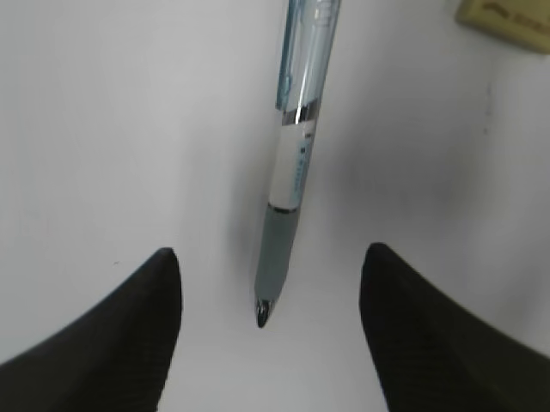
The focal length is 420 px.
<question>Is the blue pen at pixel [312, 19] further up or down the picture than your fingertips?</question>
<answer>up</answer>
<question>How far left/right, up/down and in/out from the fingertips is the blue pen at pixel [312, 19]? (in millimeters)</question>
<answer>15 mm to the right / 67 mm up / 52 mm forward</answer>
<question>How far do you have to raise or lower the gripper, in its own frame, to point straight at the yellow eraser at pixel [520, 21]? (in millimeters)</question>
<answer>66 mm up</answer>
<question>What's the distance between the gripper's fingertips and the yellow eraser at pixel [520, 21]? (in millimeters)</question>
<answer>111 mm</answer>
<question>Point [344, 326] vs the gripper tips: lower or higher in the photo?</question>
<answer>lower</answer>
